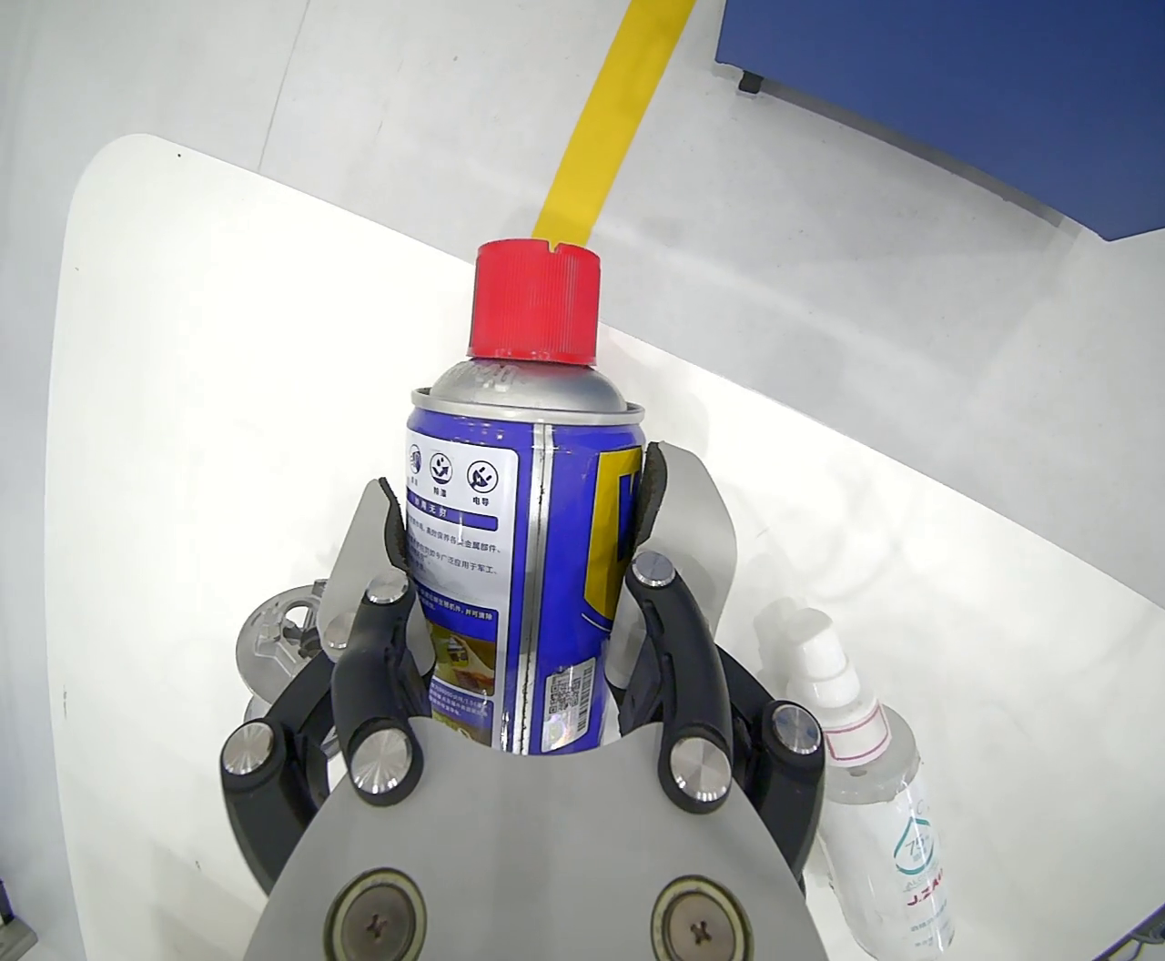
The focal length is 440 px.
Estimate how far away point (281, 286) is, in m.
0.16
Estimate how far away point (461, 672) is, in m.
0.10
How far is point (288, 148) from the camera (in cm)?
85.5
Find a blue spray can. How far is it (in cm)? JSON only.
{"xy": [537, 547], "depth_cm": 9.5}
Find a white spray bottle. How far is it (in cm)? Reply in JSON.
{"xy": [883, 783], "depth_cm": 11.4}
